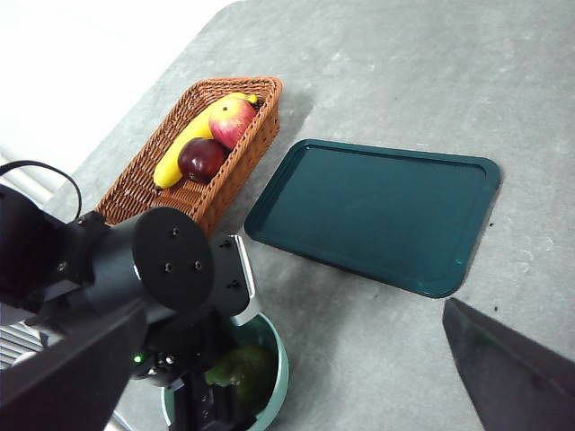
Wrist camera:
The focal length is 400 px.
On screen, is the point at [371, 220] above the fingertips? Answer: Yes.
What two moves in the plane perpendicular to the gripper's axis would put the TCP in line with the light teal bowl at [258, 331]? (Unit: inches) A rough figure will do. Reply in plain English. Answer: In the gripper's own frame, pointing the fingers straight at the light teal bowl at [258, 331] calls for a shift of 1 in to the left and 7 in down.
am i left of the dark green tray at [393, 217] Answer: Yes
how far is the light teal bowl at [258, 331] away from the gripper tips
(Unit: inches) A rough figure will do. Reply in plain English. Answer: The gap between the jaw tips and the light teal bowl at [258, 331] is about 11 in.
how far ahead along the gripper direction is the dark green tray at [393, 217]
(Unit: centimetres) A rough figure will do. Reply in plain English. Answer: Projected onto the approach axis, the distance from the fingertips to the dark green tray at [393, 217] comes to 30 cm.
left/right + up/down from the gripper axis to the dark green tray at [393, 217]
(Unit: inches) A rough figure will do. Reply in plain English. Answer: The alignment correction needed for the dark green tray at [393, 217] in the gripper's own frame is 4 in to the right and 3 in down.
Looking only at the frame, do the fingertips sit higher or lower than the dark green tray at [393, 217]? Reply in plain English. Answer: In the frame, the fingertips appear lower than the dark green tray at [393, 217].
